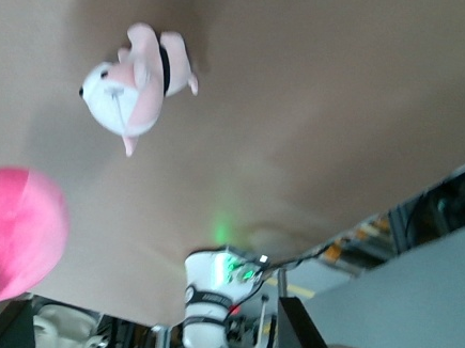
Question: The pink toy at (124, 92) — how much sideways and how much up or down to line up, in cm?
Answer: I'd say 6.3 centimetres left and 9.5 centimetres up.

Question: How far ahead of the fingertips is the pink toy at (124, 92), measured along the gripper's pointing direction, in cm?
Answer: 40.1 centimetres more.

